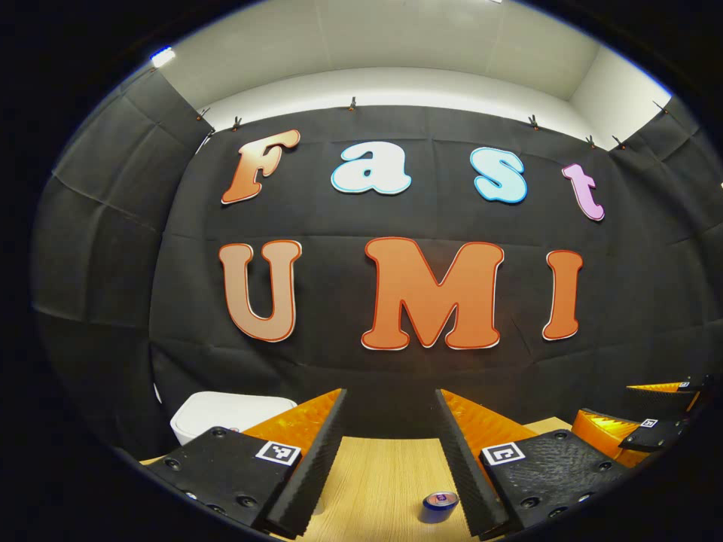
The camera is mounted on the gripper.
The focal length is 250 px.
Hey, which is nearer the camera, pixel (200,170) or pixel (415,346)?
pixel (415,346)
Report the point-to-point distance between pixel (479,185) and pixel (200,170). In inches, please.
45.0 inches
How far off is pixel (479,185) from whoever took this picture, in inches?
25.4 inches
